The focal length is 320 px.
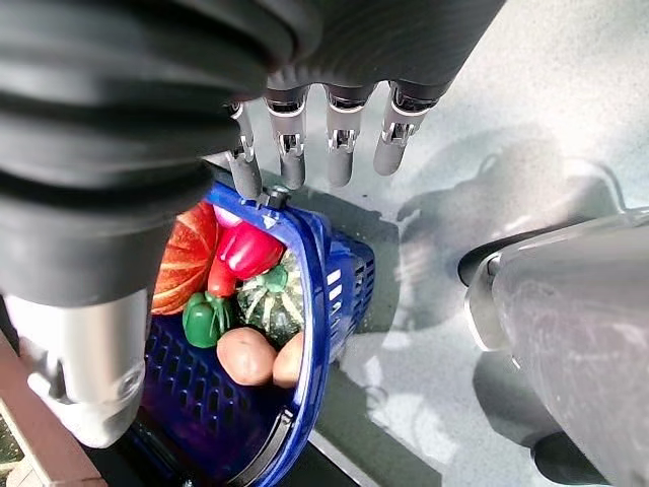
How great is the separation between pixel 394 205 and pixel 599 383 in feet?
1.728

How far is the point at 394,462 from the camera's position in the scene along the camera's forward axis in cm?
65.1

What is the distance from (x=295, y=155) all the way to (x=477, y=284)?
0.597ft

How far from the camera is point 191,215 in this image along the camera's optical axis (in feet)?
1.572

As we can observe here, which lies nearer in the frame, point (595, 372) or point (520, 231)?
point (595, 372)

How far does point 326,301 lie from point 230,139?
0.221 m

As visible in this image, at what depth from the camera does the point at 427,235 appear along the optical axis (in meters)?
0.586

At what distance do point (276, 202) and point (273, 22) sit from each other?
8.97 inches

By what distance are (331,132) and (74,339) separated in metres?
0.161

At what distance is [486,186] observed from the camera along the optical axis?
1.774 feet

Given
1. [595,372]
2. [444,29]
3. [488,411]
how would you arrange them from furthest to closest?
[488,411], [595,372], [444,29]

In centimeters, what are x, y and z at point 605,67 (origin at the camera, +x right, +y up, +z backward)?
(44.1, 28.4, -46.1)

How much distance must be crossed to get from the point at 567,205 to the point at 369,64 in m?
0.560

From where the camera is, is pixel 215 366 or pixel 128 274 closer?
pixel 128 274

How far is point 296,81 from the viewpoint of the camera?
3.91 inches

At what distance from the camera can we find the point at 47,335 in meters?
0.053

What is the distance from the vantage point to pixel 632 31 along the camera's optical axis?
442 mm

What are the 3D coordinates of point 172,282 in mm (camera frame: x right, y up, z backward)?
(-197, -31, -486)

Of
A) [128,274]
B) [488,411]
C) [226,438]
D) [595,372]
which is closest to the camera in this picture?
[128,274]

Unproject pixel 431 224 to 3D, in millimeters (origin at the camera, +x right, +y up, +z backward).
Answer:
(229, 66, -582)

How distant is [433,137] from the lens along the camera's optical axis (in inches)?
22.23

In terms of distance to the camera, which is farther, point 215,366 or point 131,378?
point 215,366

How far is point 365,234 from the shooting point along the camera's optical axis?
2.080ft
